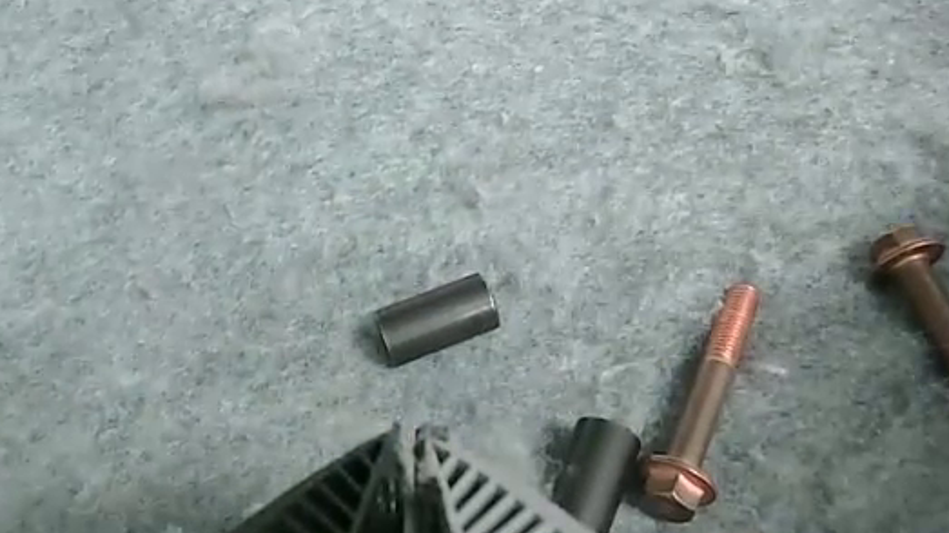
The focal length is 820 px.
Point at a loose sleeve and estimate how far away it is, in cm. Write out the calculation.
Position in the image: (436, 319)
Opposite edges: (379, 341), (493, 298)
Span in the image = sqrt((493 - 379)**2 + (341 - 298)**2) = 122 px
Real span ~ 3.4 cm
Depth = focal length * real span / span in the image = 820 * 3.4 / 122 = 22.9 cm
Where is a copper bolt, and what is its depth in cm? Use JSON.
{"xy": [706, 377], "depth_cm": 21.7}
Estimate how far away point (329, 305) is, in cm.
24.9
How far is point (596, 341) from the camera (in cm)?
23.4
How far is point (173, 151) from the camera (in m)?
0.291
